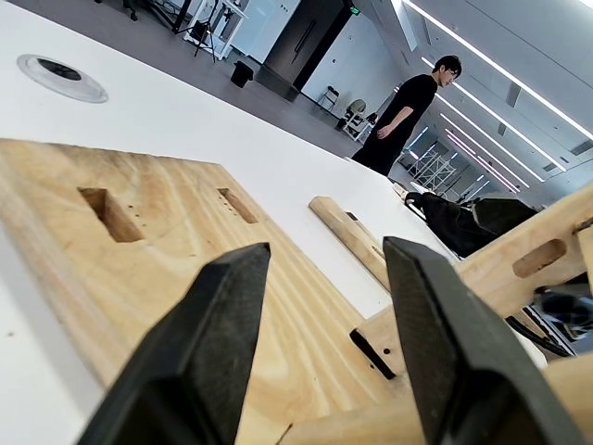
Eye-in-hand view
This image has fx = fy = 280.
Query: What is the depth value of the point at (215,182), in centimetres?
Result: The point at (215,182) sits about 22.9 cm away.
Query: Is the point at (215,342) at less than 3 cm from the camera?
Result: no
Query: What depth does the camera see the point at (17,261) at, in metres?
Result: I'd estimate 0.115 m.
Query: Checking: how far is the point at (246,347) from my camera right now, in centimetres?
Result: That's 7.8 cm.
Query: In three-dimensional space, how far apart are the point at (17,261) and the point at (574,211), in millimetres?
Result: Estimated: 273 mm.
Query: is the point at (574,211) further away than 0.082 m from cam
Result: yes
